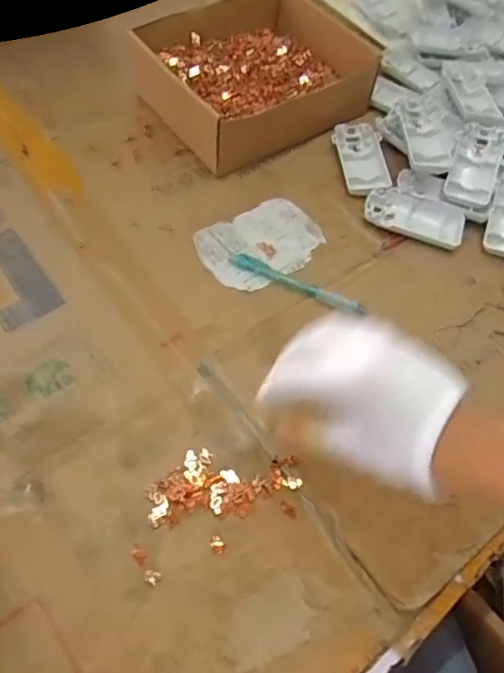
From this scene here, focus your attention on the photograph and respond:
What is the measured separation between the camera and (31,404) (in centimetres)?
42.6

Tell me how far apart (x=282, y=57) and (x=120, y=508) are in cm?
52.3

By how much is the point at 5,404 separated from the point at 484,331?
40.3 centimetres

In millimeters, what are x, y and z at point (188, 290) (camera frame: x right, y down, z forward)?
(-56, -40, 494)

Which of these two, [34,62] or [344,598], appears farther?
[34,62]

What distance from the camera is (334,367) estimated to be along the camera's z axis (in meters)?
0.347

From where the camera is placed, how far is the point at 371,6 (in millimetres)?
716

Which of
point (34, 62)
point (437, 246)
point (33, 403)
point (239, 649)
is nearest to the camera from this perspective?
point (239, 649)

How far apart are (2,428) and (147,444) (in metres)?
0.105

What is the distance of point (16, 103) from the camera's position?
1.965ft

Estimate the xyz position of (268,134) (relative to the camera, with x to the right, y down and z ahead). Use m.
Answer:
(0.016, -0.196, 0.550)

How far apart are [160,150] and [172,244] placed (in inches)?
4.92

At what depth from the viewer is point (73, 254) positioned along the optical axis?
1.628 feet

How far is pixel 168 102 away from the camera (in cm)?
56.4

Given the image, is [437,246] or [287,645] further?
[437,246]

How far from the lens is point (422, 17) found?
27.74 inches

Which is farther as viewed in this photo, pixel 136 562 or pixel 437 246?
pixel 437 246

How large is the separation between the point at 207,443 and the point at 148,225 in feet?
0.716

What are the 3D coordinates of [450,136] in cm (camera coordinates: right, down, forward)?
(20.8, -20.9, 59.4)

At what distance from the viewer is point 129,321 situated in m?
0.469

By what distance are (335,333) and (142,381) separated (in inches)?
6.42

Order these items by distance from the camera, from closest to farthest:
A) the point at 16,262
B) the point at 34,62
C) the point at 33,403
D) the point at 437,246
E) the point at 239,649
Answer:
1. the point at 239,649
2. the point at 33,403
3. the point at 16,262
4. the point at 437,246
5. the point at 34,62

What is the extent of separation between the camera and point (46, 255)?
0.492 metres
